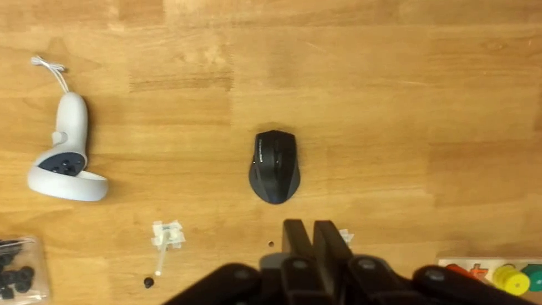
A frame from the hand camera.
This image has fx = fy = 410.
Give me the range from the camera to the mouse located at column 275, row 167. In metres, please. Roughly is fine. 0.55 metres
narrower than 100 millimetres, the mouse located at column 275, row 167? Yep
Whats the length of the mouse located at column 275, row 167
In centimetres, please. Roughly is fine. 10 centimetres
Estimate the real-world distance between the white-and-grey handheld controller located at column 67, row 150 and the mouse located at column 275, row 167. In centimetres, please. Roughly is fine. 27 centimetres
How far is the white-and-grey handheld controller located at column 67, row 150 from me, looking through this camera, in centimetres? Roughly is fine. 52 centimetres
